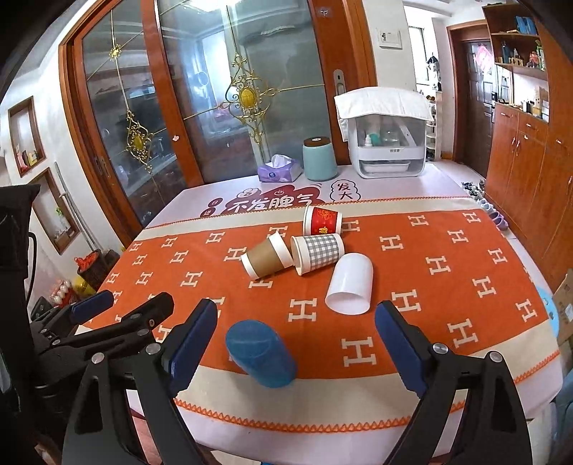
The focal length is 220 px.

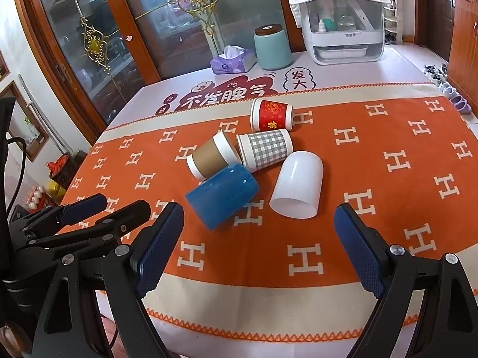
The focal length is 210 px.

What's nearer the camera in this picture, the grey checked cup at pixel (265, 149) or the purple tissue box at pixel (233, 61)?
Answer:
The grey checked cup.
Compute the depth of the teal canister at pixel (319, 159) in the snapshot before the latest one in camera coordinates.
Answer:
Approx. 68.7 centimetres.
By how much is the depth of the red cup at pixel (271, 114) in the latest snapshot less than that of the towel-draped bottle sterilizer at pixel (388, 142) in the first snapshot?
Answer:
19.3 centimetres.
